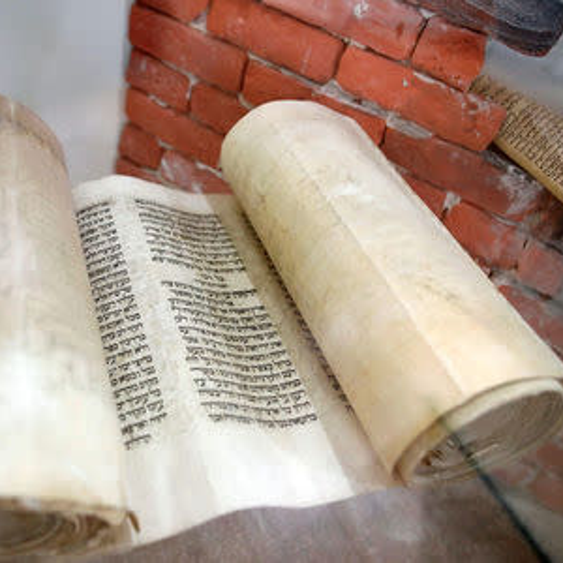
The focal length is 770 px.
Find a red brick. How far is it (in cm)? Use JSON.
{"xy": [421, 98], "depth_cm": 96.3}
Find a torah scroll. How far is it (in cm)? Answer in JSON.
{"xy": [391, 297], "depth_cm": 68.3}
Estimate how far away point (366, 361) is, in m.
0.68
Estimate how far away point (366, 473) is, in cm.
72.4
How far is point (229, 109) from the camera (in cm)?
111.7
